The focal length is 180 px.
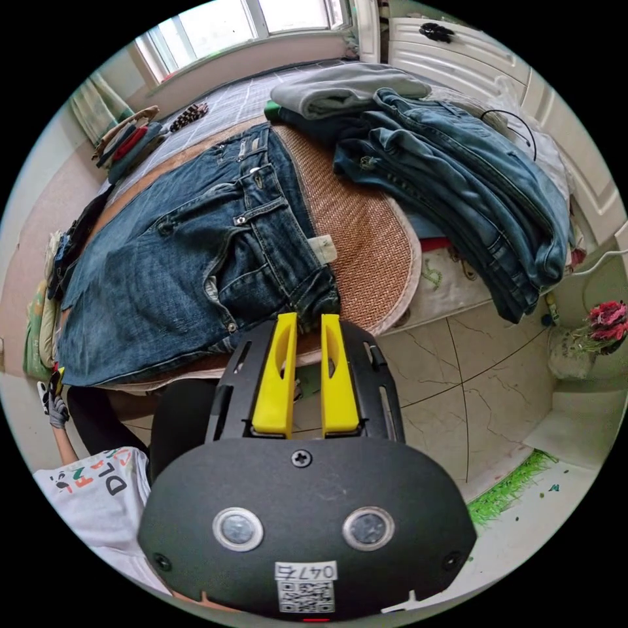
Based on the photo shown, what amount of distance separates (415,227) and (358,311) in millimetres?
211

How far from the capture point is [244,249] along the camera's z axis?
11.38 inches

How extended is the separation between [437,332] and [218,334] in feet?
3.81

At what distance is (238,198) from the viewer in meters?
0.31

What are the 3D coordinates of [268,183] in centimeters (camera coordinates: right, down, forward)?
(-9.7, -27.5, 30.2)

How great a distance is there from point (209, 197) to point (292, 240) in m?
0.25

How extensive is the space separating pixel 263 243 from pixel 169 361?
11.66 inches

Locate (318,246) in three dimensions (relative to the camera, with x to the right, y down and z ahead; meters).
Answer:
(0.003, -0.121, 0.284)

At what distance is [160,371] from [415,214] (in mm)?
621

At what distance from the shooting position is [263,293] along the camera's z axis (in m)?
0.29

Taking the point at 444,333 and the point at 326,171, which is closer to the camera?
the point at 326,171

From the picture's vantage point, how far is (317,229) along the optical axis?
32.3cm

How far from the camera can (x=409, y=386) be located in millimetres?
975

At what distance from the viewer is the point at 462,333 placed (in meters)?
0.98

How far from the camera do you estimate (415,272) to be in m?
0.26

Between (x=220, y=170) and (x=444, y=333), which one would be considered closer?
(x=220, y=170)

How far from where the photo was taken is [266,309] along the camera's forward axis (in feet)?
0.95

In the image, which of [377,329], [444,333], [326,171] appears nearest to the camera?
[377,329]

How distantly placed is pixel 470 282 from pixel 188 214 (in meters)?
0.64

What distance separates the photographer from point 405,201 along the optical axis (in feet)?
0.99

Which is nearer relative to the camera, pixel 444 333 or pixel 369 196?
pixel 369 196

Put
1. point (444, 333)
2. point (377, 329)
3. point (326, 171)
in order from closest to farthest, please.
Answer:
1. point (377, 329)
2. point (326, 171)
3. point (444, 333)

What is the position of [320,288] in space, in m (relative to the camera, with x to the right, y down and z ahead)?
(0.005, -0.049, 0.269)
